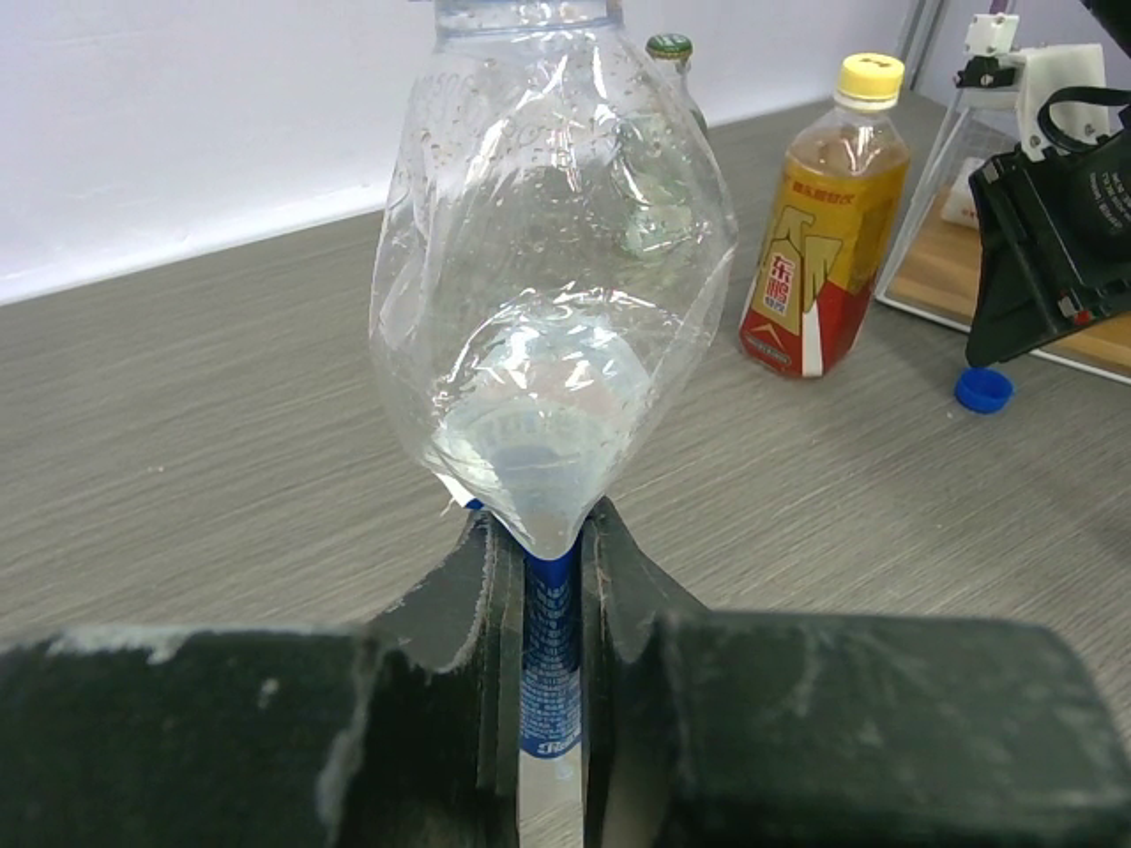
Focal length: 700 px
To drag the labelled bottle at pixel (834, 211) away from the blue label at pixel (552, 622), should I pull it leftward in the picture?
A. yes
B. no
B
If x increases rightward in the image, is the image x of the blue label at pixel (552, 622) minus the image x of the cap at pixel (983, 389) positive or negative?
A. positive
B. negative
B
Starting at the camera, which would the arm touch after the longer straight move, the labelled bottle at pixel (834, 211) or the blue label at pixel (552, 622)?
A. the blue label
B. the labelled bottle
B
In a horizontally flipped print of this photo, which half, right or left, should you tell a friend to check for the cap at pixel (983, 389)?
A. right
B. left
B
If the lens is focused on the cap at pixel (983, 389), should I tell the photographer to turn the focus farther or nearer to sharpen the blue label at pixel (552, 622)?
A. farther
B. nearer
B
